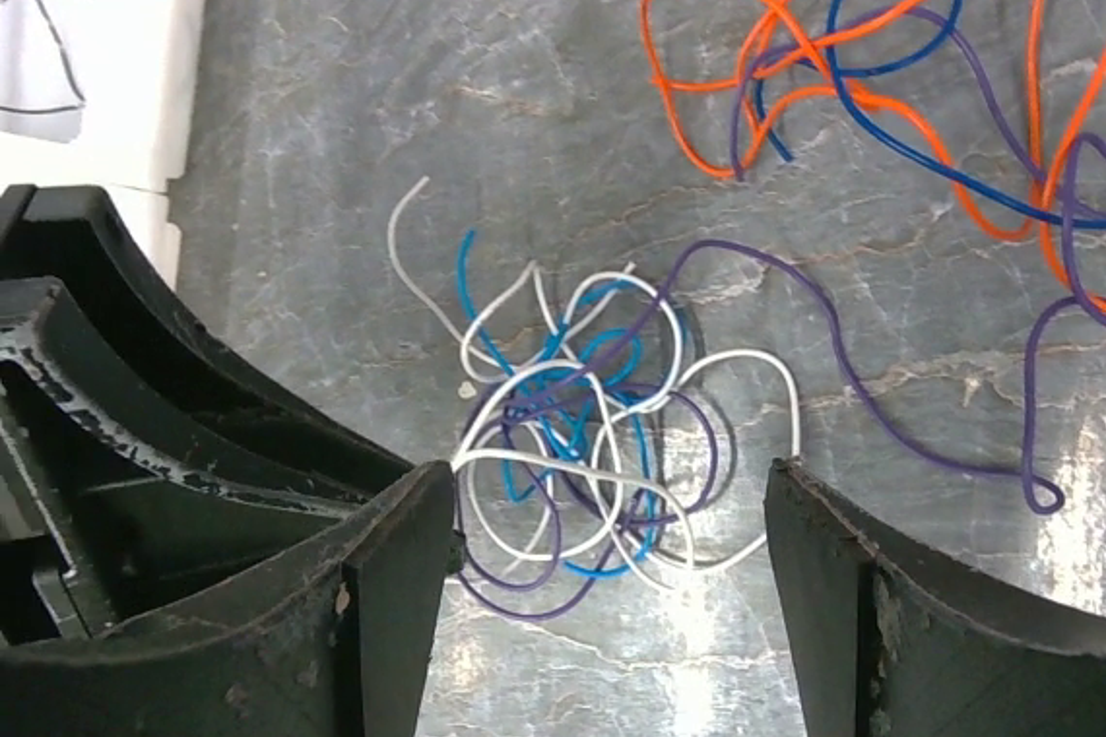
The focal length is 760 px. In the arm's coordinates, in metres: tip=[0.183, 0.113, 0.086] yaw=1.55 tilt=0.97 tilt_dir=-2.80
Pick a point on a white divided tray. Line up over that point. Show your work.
White divided tray: at (130, 32)
Spot straight below the gripper: (731, 454)
Error right in the image ≈ -0.213 m
Error up in the image ≈ 0.152 m
Image right, in the arm's axes = (cos(yaw), sin(yaw)) = (cos(1.55), sin(1.55)) = (0.021, 1.000)
Image up, in the arm's axes = (-sin(yaw), cos(yaw)) = (-1.000, 0.021)
Move = error right * image right + error up * image up = -0.213 * (0.021, 1.000) + 0.152 * (-1.000, 0.021) = (-0.156, -0.210) m
Target = tip + move = (0.183, 0.113) + (-0.156, -0.210) = (0.027, -0.097) m
Length of the move = sqrt((-0.156)^2 + (-0.210)^2) = 0.262 m
Lined up to begin with (within 0.02 m)? 0.262 >= 0.02, so no
